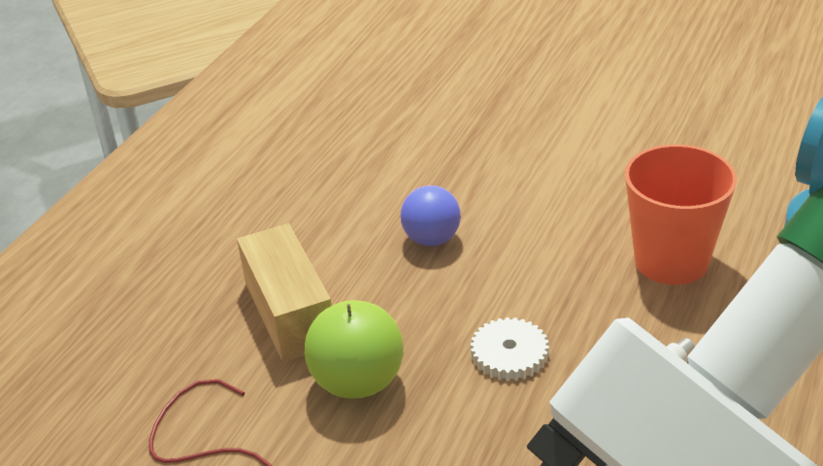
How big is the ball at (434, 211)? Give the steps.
Actual size ≈ 4.9 cm
Edge pixels: (409, 236), (452, 194)
Apparent size = √((452 − 409)² + (236 − 194)²) = 60 px
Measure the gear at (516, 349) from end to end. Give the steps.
Actual size ≈ 5.6 cm
Edge pixels: (471, 349), (547, 349)
Apparent size = 547 − 471 = 76 px
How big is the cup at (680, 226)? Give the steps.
Actual size ≈ 10.8 cm
Edge pixels: (680, 145), (680, 283)
Apparent size = 283 − 145 = 138 px
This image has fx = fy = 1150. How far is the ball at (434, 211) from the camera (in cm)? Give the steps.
Distance from the camera = focal length × actual size ÷ apparent size = 1150 × 4.9 ÷ 60 = 93.9 cm
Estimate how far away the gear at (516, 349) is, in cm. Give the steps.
Distance from the camera = focal length × actual size ÷ apparent size = 1150 × 5.6 ÷ 76 = 84.7 cm
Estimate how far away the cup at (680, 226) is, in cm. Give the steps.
Distance from the camera = focal length × actual size ÷ apparent size = 1150 × 10.8 ÷ 138 = 90.0 cm
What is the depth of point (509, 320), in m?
0.866
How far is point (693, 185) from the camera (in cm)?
91.1
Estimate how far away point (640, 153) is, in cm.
89.5
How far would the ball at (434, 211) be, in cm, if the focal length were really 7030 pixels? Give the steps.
Distance from the camera = focal length × actual size ÷ apparent size = 7030 × 4.9 ÷ 60 = 574.1 cm
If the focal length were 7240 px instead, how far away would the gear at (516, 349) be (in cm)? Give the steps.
Distance from the camera = focal length × actual size ÷ apparent size = 7240 × 5.6 ÷ 76 = 533.5 cm
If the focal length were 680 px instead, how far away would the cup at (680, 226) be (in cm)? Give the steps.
Distance from the camera = focal length × actual size ÷ apparent size = 680 × 10.8 ÷ 138 = 53.2 cm
